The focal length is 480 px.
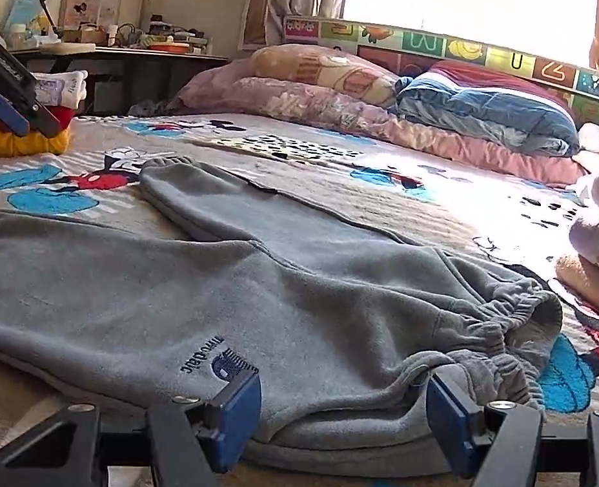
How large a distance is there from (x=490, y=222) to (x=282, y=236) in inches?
13.08

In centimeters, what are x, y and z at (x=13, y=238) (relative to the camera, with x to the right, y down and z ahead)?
(-22.9, -0.7, 33.8)

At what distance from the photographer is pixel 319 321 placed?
0.910 ft

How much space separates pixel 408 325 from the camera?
25.6 cm

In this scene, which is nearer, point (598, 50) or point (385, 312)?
point (385, 312)

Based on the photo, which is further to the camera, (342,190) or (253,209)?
(342,190)

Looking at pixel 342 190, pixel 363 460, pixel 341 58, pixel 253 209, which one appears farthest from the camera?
pixel 341 58

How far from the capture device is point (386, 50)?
5.592 ft

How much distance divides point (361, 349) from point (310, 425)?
0.068 meters

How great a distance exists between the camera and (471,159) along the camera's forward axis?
1216mm

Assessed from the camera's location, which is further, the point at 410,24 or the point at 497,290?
the point at 410,24

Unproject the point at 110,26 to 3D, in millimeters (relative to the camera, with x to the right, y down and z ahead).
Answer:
(-865, -972, 1896)

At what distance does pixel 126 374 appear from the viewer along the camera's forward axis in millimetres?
204

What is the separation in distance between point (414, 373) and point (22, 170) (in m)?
0.573

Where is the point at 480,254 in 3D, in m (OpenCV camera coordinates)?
(0.187, 0.010, 0.477)

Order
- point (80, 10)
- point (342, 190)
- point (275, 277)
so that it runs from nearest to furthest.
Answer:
point (275, 277) → point (342, 190) → point (80, 10)

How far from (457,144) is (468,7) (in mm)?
725

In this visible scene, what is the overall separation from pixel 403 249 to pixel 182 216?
7.71 inches

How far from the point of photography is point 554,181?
111.5 cm

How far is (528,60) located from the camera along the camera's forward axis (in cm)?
147.1

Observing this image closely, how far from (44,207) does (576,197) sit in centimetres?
107.3

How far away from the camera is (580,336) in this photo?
0.327 m

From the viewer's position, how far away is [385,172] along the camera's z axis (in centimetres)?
83.1
